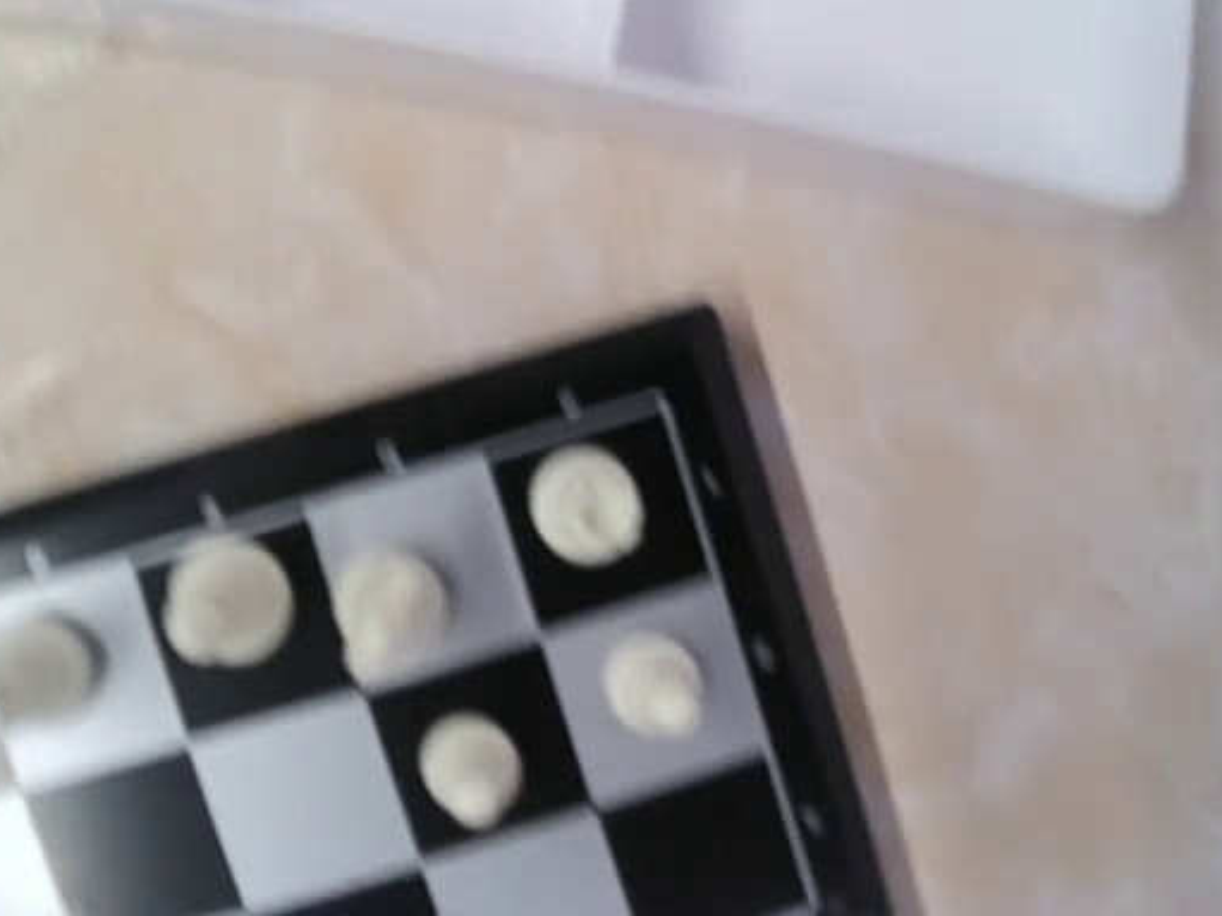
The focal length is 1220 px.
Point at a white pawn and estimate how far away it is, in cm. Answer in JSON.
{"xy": [654, 682], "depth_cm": 20.5}
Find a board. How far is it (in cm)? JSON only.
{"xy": [257, 790], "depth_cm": 19.6}
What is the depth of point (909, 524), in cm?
23.2
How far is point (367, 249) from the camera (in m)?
0.222
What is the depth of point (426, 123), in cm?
22.4
